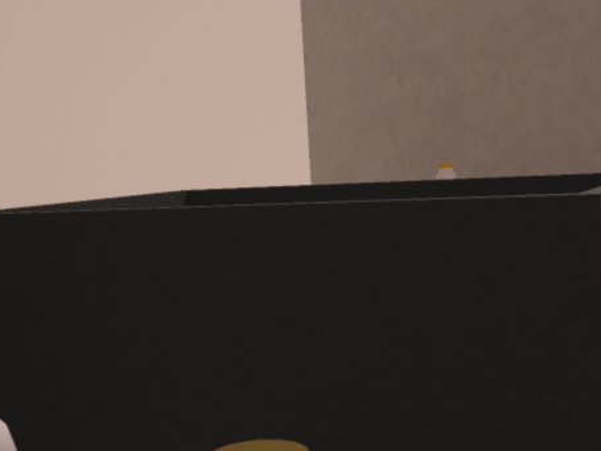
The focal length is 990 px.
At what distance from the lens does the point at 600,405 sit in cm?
42.6

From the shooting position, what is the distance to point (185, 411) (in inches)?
20.56

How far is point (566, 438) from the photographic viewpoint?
0.434 m

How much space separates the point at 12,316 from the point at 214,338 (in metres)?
0.134

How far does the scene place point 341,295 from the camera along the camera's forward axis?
476mm

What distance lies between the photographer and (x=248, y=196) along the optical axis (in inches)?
30.73

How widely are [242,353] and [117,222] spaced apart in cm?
9.9

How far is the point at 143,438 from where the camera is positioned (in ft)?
1.758

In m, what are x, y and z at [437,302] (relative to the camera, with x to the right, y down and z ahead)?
(0.063, 0.035, 0.454)

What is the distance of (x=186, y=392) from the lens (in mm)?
521

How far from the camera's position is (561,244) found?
0.427 meters

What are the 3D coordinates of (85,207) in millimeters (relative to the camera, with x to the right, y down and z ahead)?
(-149, -12, 692)

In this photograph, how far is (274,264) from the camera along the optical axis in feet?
1.610

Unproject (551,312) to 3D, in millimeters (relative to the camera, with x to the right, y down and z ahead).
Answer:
(109, 38, 431)
